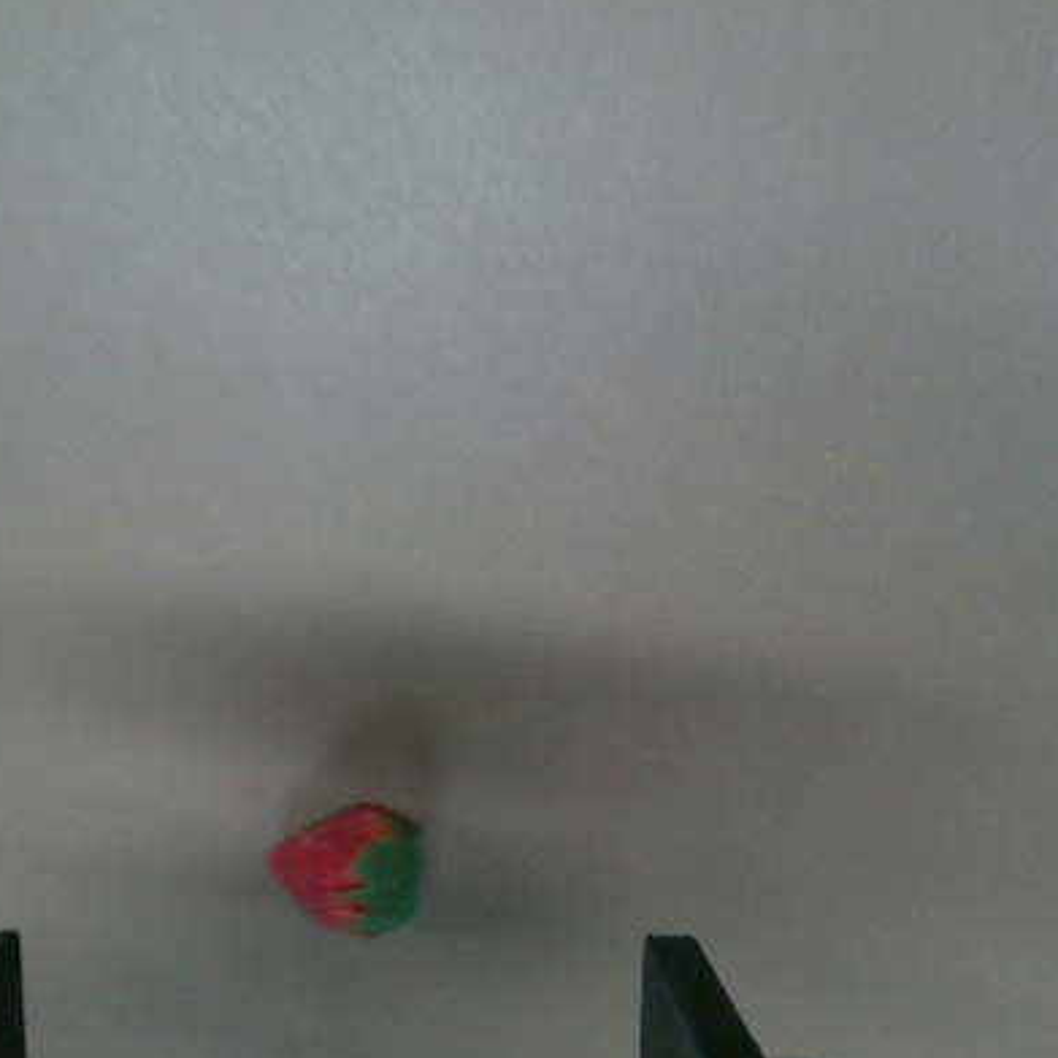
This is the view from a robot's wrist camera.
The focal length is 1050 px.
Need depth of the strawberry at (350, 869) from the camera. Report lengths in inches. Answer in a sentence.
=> From where the picture was taken, the strawberry at (350, 869) is about 10.1 in away.
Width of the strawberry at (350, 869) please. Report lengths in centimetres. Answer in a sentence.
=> Width-wise, the strawberry at (350, 869) comes in at 3.5 cm.
